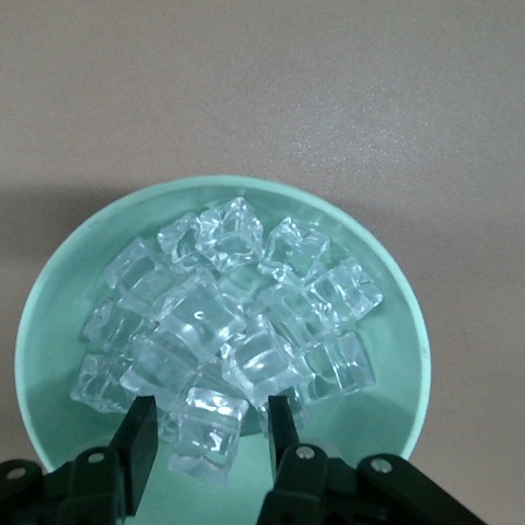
Q: Based on the image, is the ice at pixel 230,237 less than 50 millimetres across? Return a boolean.
A: True
Q: Compared with the ice, is the pale green bowl at pixel 381,418 further right or left in the photo?
A: Right
Q: Toward the pale green bowl at pixel 381,418 in the image: is the ice moved up or down?
A: Down
